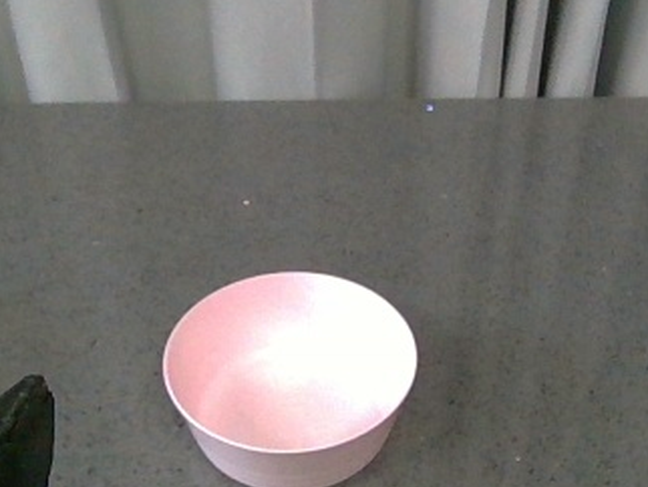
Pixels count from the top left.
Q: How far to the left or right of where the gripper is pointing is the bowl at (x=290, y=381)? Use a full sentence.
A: Centering the tool tip on the bowl calls for a sideways translation of 0.9 inches left.
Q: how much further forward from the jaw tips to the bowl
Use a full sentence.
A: The fingertips would draw level with the bowl after a forward move of 10.0 inches.
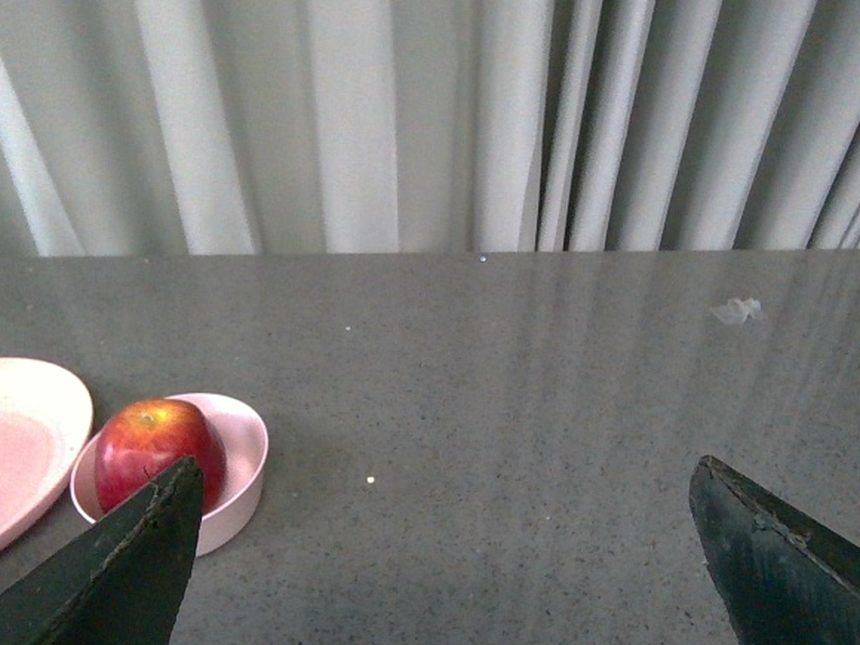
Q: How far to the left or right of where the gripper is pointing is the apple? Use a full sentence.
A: Centering the tool tip on the apple calls for a sideways translation of 5.9 inches left.
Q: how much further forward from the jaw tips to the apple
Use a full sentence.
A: The fingertips would draw level with the apple after a forward move of 7.4 inches.
